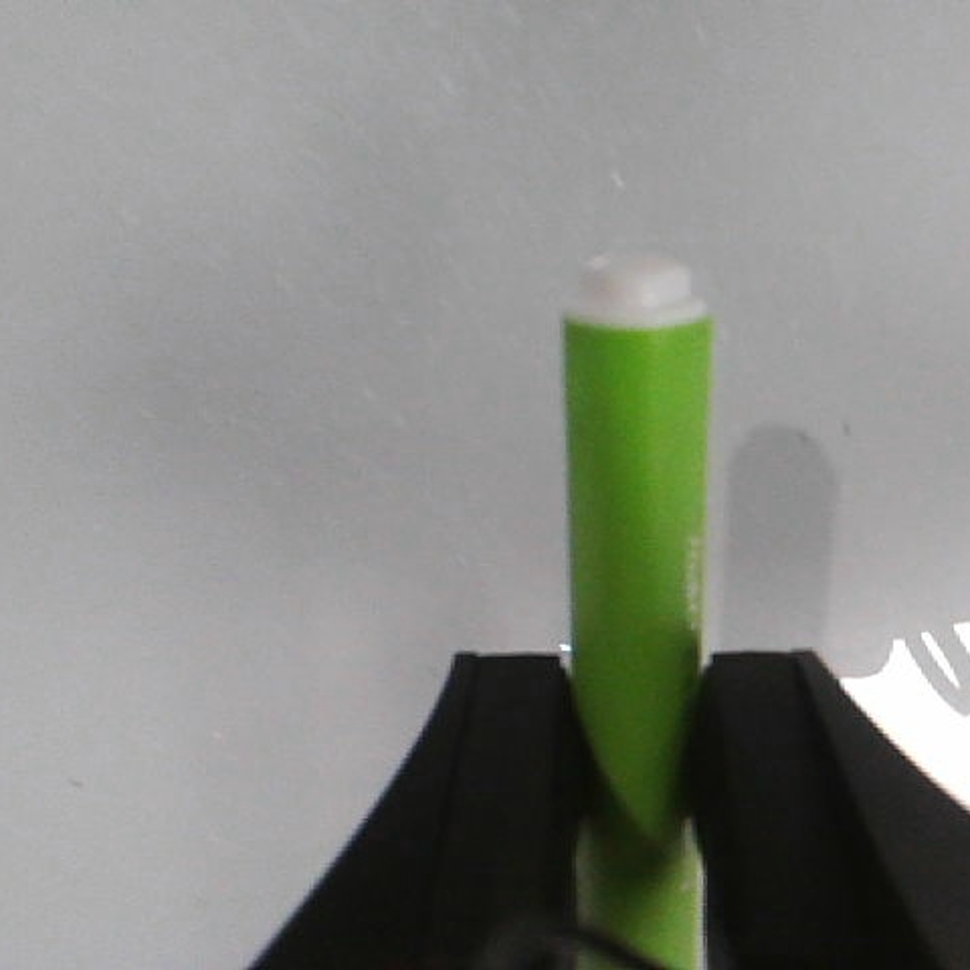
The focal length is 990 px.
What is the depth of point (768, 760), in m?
0.094
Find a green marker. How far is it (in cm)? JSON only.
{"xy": [637, 332], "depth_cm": 9.0}
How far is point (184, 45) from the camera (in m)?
0.147
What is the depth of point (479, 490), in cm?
15.5
